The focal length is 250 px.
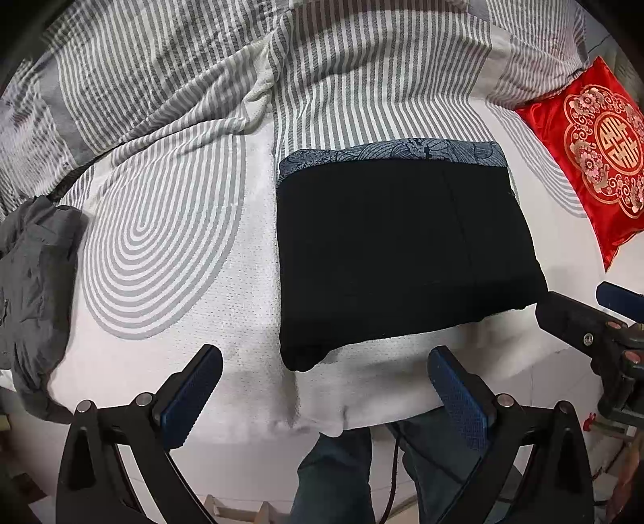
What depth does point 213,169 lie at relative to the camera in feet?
1.056

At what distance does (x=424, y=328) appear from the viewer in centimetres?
18.8

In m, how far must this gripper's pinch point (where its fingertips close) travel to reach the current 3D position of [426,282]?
0.102

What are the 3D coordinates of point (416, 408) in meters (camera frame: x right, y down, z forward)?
(0.122, 0.182, 0.274)

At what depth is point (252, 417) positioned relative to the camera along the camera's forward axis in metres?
0.261

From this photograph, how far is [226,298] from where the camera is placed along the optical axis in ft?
0.918

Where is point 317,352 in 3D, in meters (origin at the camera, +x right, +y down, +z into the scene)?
(-0.006, 0.072, 0.210)

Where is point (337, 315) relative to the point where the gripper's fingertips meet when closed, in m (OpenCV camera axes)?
(0.010, 0.001, 0.064)

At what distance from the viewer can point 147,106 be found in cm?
27.3

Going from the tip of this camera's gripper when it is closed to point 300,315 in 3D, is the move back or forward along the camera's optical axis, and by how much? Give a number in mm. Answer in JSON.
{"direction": "forward", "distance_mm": 72}

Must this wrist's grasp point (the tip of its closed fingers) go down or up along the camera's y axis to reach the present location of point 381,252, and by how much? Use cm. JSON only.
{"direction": "up", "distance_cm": 5.0}

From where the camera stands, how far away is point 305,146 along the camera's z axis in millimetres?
331

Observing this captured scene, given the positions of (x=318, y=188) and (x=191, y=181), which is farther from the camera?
(x=191, y=181)

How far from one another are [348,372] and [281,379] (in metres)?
0.080

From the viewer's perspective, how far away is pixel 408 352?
0.914 feet

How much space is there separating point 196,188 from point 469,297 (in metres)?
0.362

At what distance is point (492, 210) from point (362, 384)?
24.4 centimetres

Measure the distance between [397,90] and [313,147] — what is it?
0.653 ft

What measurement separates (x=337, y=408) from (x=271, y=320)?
0.451ft

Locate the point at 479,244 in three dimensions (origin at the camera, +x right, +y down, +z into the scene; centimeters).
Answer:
(13.8, -2.3, 18.8)

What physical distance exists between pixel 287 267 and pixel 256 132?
27.3 cm

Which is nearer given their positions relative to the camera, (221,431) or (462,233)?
(462,233)

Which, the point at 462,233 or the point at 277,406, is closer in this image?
the point at 462,233

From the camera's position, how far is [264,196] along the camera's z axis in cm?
32.2

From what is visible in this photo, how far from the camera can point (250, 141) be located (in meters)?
0.347
